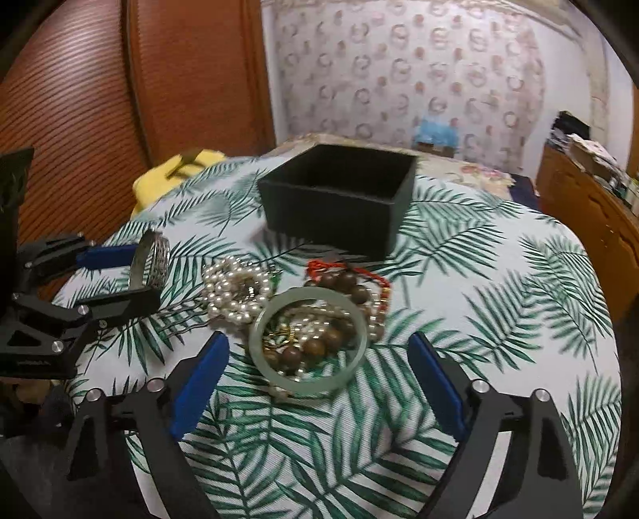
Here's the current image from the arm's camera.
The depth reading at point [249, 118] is 1.137m.
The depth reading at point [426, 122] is 1.615m.
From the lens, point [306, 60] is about 1.566m away.
